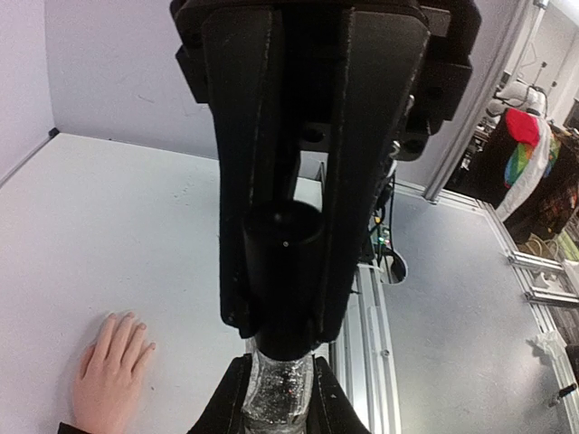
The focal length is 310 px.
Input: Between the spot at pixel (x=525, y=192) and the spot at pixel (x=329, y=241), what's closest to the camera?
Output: The spot at pixel (x=329, y=241).
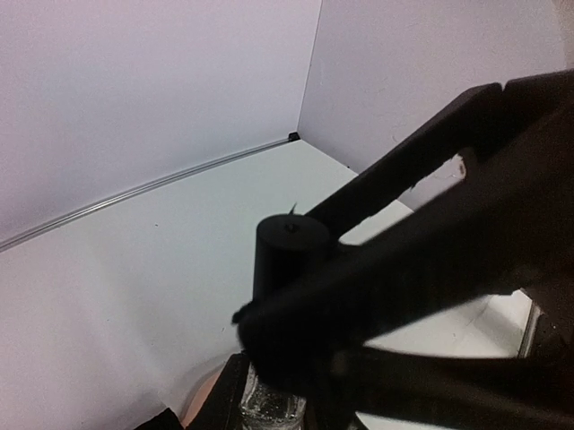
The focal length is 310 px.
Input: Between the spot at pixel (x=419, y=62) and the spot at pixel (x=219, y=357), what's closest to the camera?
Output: The spot at pixel (x=219, y=357).
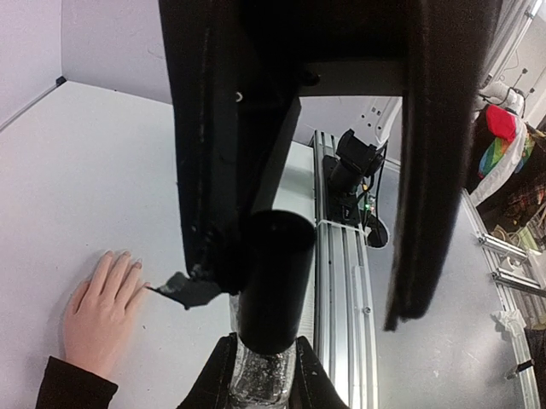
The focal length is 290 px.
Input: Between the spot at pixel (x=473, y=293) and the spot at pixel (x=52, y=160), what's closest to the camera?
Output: The spot at pixel (x=52, y=160).
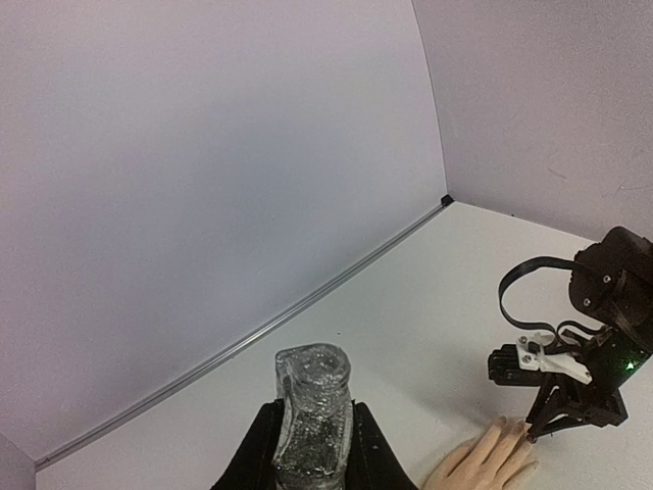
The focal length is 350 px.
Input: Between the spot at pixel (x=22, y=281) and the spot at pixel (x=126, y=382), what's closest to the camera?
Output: The spot at pixel (x=22, y=281).
